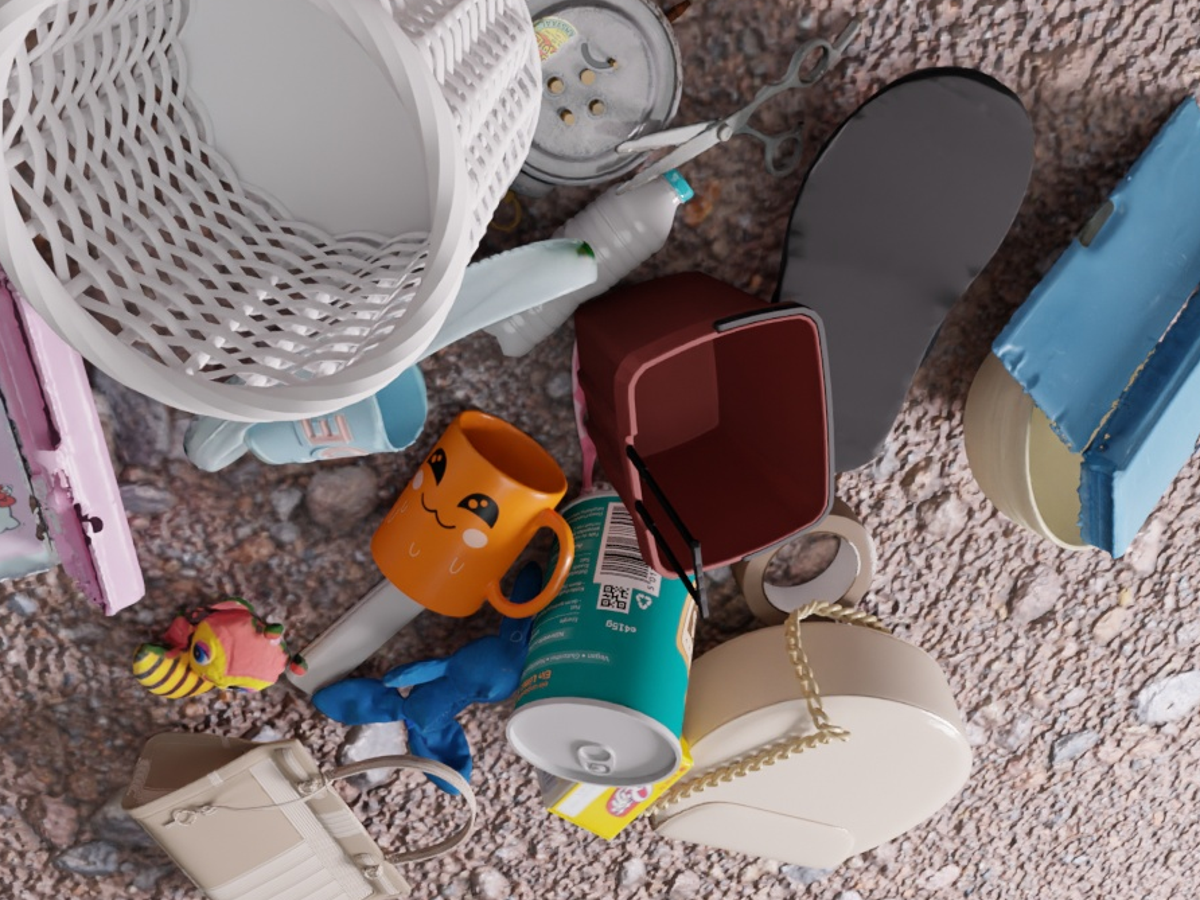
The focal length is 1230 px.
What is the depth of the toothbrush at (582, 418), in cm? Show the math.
Edges: (576, 345), (591, 491)
Real size across the line of sight ≈ 9.0 cm
Size in the image = √((591 - 576)² + (491 - 345)²) = 147 px
Depth = focal length · real size / size in the image = 1230 · 9.0 / 147 = 75.3 cm
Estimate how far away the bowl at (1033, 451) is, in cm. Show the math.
Edges: (965, 404), (1087, 545)
Real size across the line of sight ≈ 11.6 cm
Size in the image = √((1087 - 965)² + (545 - 404)²) = 186 px
Depth = focal length · real size / size in the image = 1230 · 11.6 / 186 = 76.7 cm
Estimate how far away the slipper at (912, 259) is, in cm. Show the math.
Edges: (1027, 111), (833, 446)
Real size across the line of sight ≈ 22.1 cm
Size in the image = √((1027 - 833)² + (446 - 111)²) = 387 px
Depth = focal length · real size / size in the image = 1230 · 22.1 / 387 = 70.2 cm
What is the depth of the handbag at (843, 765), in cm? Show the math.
Edges: (684, 738), (966, 738)
Real size across the line of sight ≈ 19.6 cm
Size in the image = 966 - 684 = 282 px
Depth = focal length · real size / size in the image = 1230 · 19.6 / 282 = 85.5 cm
